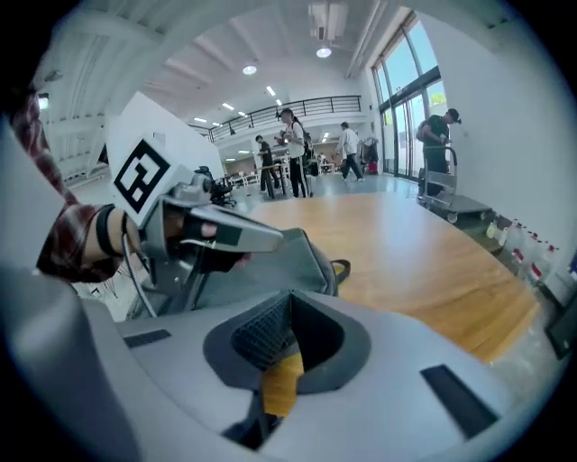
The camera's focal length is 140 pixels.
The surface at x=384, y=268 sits 11.3 inches from the camera.
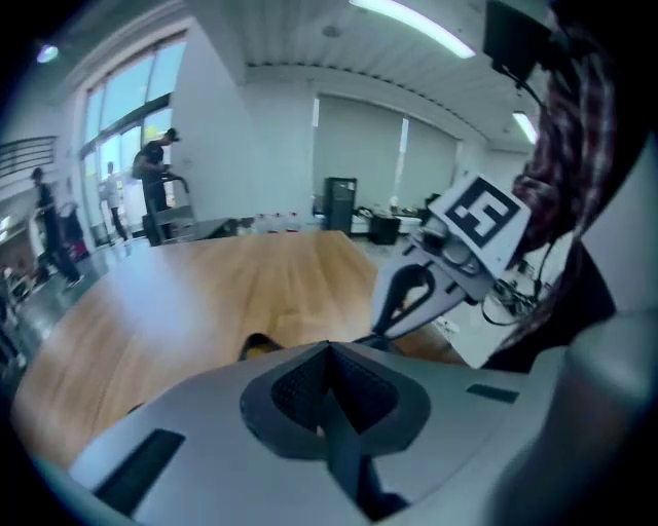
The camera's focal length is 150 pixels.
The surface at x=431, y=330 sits 9.0 inches from the camera.
